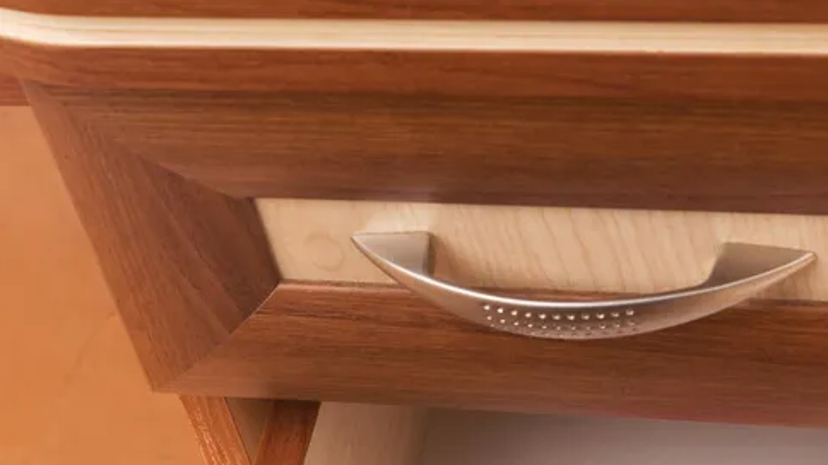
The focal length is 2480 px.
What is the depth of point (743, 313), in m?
0.634
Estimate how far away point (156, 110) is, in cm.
61.4
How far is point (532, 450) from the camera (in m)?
0.801
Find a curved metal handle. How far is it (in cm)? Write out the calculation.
Pixel: (585, 317)
Edges: (356, 245), (808, 265)
Size in the image = sqrt((808 - 356)^2 + (265 - 245)^2) = 452 px
Actual size: about 11.4 cm
Depth = focal length * actual size / size in the image = 2480 * 11.4 / 452 = 62.5 cm
